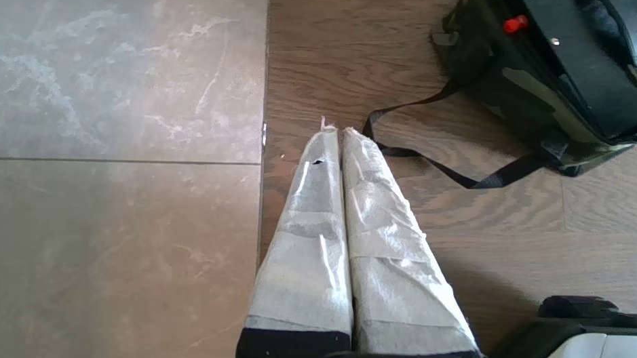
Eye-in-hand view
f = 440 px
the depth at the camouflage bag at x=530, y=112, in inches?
Around 23.2 inches
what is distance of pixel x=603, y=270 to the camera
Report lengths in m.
Around 0.641 metres
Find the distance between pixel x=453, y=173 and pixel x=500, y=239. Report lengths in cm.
Around 11.3 centimetres
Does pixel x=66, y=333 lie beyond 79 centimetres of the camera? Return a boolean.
False
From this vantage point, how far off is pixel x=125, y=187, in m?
Around 0.641 metres
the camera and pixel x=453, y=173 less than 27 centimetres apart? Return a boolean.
False
